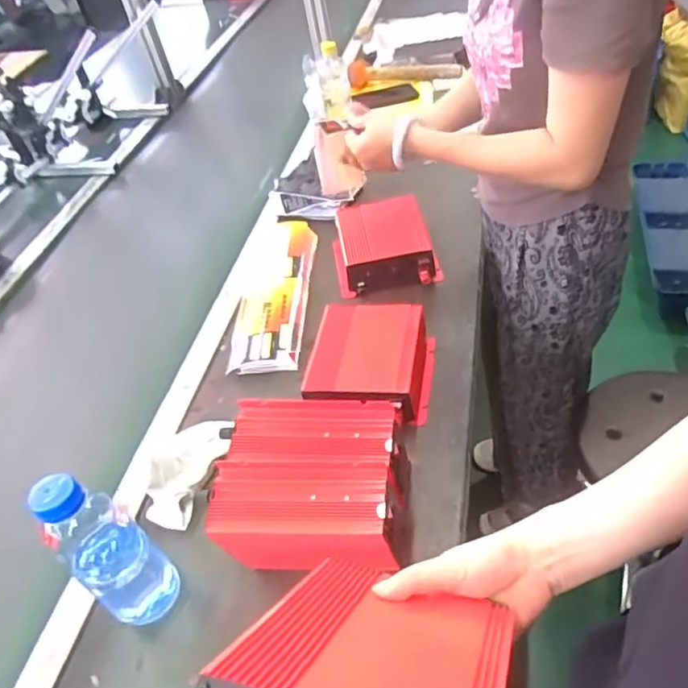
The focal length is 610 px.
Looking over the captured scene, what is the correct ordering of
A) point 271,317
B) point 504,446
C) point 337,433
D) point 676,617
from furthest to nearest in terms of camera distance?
point 504,446, point 271,317, point 337,433, point 676,617

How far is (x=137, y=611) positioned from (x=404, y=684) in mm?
374

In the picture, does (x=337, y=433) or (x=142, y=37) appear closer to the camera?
(x=337, y=433)

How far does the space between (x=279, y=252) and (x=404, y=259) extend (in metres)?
0.248

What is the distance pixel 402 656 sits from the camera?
1.226 ft

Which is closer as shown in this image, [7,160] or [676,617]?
[676,617]

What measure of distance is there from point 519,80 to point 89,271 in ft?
2.812

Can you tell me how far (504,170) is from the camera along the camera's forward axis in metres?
0.713

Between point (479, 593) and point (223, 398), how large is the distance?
1.734 feet

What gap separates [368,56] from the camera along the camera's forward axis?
5.016 ft

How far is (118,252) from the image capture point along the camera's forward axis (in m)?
1.291

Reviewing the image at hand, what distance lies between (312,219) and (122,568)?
0.690 meters

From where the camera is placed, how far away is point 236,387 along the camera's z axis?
877mm

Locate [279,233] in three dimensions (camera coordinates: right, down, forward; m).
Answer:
(-0.107, -0.189, 1.096)

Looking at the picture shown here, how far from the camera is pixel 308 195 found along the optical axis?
1.123 m

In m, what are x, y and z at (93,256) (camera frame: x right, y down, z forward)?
(-0.465, -0.161, 1.242)

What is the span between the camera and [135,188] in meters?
1.375

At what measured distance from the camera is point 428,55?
1.366 meters

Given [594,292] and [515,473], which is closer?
[594,292]

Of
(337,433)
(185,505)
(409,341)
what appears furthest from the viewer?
(409,341)

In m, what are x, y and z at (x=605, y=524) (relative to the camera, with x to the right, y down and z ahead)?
(0.185, 0.128, 0.406)

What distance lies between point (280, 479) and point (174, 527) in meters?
0.203

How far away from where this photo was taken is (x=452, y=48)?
136.7 centimetres
